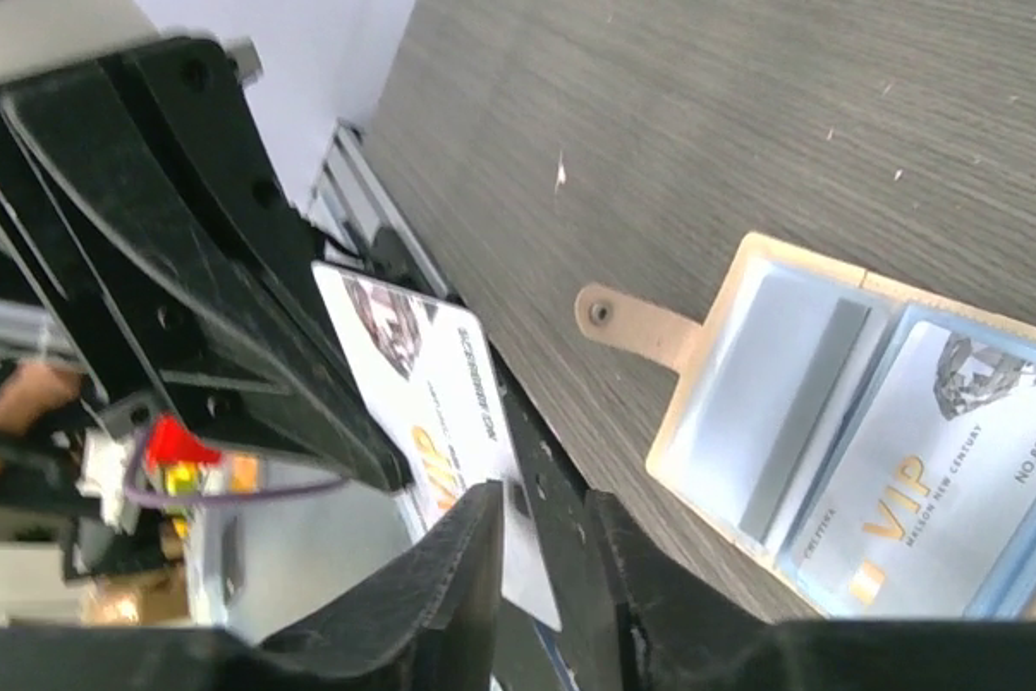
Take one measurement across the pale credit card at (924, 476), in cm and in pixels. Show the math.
True span: about 5.1 cm
Edges: (855, 434), (1014, 532)
Span in the image = sqrt((1014 - 855)^2 + (532 - 434)^2) = 187 px
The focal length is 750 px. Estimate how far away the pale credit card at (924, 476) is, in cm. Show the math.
Distance = focal length * true span / span in the image = 750 * 5.1 / 187 = 20.5 cm
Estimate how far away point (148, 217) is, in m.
0.17
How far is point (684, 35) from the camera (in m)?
0.33
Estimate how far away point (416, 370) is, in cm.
15.0
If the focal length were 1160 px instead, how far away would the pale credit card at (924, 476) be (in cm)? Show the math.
Distance = focal length * true span / span in the image = 1160 * 5.1 / 187 = 31.6 cm
